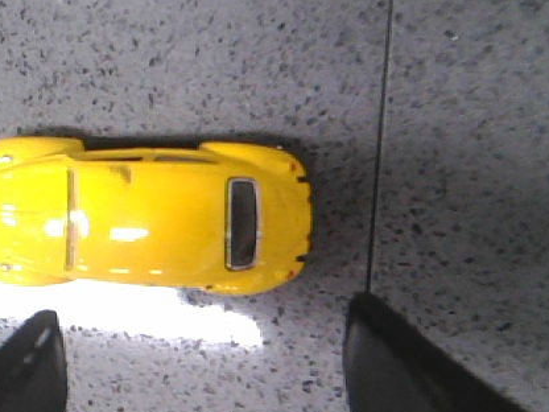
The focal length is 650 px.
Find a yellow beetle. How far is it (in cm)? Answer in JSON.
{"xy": [213, 218], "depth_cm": 18.3}
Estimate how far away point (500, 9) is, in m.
0.208
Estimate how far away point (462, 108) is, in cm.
21.0
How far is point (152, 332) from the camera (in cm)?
22.0
